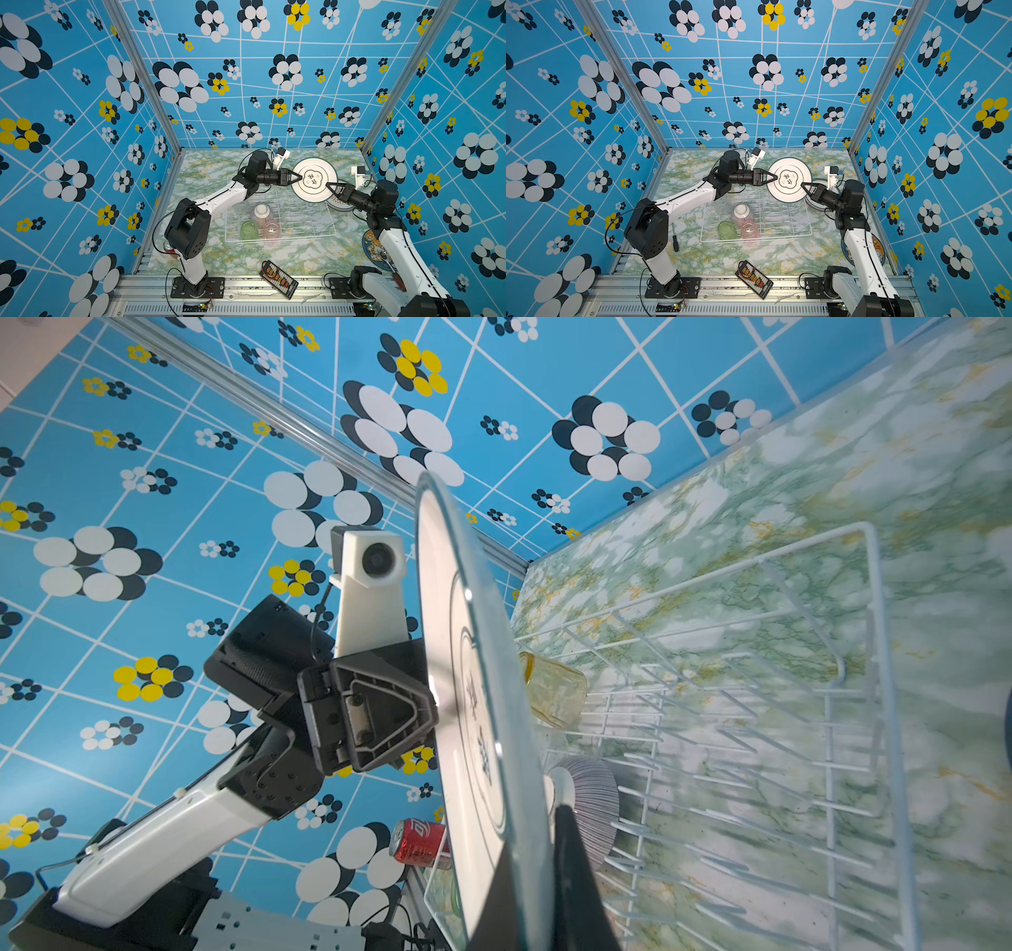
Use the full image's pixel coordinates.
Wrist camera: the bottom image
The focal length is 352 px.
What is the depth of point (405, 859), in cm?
59.5
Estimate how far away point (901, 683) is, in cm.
23.9
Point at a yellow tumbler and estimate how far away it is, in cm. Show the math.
Position in the image: (553, 689)
Endpoints: (538, 718), (557, 662)
Apparent size = √((557 − 538)² + (718 − 662)²) = 59 px
Actual size ≈ 7.6 cm
Distance from the camera = focal length × actual size / apparent size = 352 × 7.6 / 59 = 45.3 cm
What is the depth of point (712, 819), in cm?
30.7
